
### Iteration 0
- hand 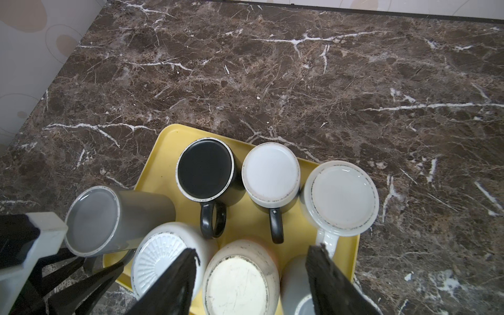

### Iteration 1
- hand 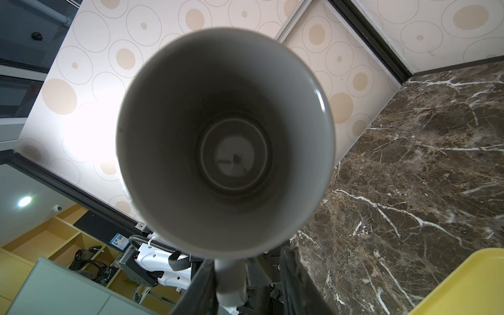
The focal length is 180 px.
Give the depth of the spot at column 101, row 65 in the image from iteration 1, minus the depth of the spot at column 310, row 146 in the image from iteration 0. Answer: 9.6 inches.
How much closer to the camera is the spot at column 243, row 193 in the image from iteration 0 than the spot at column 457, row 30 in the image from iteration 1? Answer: 5.7 inches.
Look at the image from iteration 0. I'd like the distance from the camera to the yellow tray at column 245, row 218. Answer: 11.5 inches.
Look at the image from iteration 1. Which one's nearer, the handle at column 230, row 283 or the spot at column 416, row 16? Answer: The handle at column 230, row 283.
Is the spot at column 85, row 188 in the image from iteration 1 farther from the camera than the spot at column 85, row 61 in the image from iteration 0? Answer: Yes.
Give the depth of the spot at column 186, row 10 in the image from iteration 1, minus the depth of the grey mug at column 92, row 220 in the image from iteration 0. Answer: 13.2 inches.
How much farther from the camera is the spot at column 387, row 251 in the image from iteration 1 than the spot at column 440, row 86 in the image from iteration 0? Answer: 1.9 inches.
